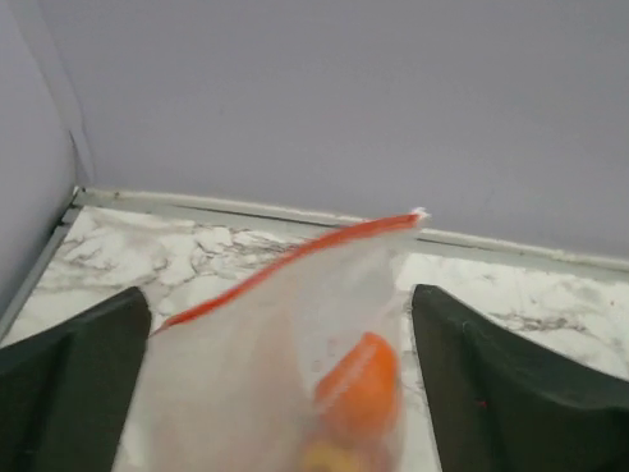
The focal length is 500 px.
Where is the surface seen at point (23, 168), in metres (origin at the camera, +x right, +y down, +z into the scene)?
(-0.304, -0.071, 0.514)

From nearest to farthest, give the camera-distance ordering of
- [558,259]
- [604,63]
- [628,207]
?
[604,63] < [628,207] < [558,259]

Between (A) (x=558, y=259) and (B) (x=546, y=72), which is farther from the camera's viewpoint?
(A) (x=558, y=259)

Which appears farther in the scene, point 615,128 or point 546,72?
point 615,128

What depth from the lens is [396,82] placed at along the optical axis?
18.85 inches

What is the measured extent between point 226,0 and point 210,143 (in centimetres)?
16.7

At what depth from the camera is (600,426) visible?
5.9cm

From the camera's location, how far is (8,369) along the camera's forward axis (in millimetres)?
84

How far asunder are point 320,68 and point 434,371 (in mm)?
398

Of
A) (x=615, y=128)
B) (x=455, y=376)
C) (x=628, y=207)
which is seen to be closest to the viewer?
(x=455, y=376)

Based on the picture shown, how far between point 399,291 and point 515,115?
213 millimetres

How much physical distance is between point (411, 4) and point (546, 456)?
1.382ft

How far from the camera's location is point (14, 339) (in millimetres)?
473

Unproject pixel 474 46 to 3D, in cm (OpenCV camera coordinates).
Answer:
(14.2, -16.7, 44.3)

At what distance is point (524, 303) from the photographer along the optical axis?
0.55 meters

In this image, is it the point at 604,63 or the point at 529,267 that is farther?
the point at 529,267

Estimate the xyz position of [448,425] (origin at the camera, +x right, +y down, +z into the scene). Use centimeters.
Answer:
(3.2, 4.5, 11.9)

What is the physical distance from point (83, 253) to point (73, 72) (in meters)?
0.19

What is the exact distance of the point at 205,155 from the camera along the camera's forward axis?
0.58m

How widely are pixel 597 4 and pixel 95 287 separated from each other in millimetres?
531

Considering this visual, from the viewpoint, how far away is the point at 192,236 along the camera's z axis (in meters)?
0.58

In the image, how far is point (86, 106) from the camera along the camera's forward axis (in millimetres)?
548

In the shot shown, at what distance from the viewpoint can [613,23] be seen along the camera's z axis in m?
0.41
